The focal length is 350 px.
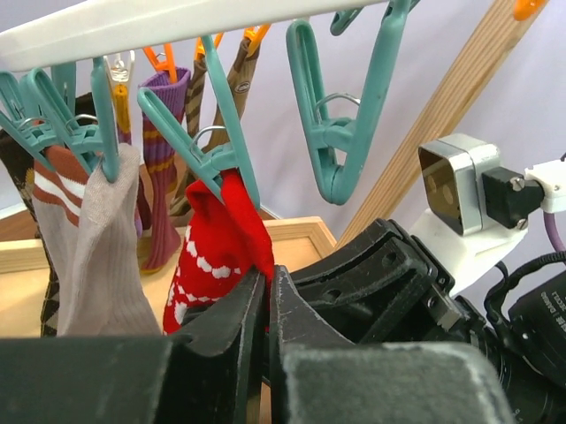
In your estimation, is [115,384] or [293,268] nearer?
[115,384]

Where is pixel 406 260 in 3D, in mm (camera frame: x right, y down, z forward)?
(51, 20, 151)

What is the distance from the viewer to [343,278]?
0.173m

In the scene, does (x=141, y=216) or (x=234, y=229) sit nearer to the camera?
(x=234, y=229)

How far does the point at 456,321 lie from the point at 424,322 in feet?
0.060

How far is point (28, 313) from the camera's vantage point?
0.432 metres

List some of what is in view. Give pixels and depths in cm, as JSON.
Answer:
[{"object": "purple striped sock", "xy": [164, 168], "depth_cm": 42.4}]

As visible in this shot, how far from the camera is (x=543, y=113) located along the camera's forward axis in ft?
1.548

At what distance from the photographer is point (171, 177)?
0.442 meters

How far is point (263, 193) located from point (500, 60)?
1.803ft

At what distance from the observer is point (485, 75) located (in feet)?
1.241

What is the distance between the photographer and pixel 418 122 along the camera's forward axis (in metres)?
0.452

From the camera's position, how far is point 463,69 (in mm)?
394

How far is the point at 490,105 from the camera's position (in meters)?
0.503

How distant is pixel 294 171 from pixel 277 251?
18.7 centimetres

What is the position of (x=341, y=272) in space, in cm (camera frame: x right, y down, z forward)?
(2.8, 3.1, 18.2)

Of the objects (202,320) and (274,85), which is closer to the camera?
(202,320)

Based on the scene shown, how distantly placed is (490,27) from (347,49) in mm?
259
